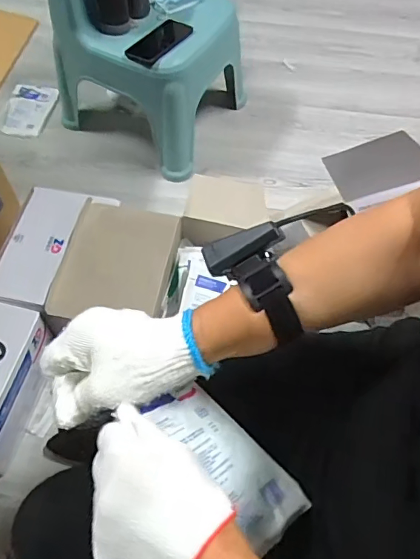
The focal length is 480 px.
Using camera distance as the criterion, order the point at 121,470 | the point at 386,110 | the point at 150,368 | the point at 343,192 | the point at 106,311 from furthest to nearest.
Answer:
the point at 386,110, the point at 343,192, the point at 106,311, the point at 150,368, the point at 121,470

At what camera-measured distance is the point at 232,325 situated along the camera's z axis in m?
0.37

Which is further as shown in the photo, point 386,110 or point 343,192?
point 386,110

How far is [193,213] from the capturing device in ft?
3.27

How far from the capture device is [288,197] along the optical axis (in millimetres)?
1300

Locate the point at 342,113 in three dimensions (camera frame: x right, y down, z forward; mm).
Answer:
(420, -529, 1471)

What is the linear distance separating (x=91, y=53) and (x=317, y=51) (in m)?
0.90

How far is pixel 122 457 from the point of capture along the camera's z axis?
33.7cm

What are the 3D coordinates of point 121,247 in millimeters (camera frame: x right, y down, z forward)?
(-181, -67, 972)

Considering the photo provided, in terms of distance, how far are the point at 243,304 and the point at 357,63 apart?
1535 millimetres

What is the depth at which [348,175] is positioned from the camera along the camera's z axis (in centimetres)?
85.0

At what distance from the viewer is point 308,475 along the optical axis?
0.44 metres

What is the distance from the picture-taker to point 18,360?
2.832ft

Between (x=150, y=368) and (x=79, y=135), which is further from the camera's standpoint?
(x=79, y=135)

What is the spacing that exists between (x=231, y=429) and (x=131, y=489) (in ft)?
0.47

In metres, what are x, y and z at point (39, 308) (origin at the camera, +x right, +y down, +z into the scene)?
(-0.319, 0.054, 0.898)

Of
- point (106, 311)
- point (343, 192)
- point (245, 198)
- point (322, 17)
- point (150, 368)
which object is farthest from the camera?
point (322, 17)

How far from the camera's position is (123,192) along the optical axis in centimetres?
128.5

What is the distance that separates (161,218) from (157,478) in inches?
28.21

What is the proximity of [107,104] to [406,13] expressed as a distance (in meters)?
1.24

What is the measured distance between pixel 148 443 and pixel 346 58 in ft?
5.39

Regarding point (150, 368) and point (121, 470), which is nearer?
point (121, 470)

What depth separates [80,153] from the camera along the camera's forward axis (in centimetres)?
131.1
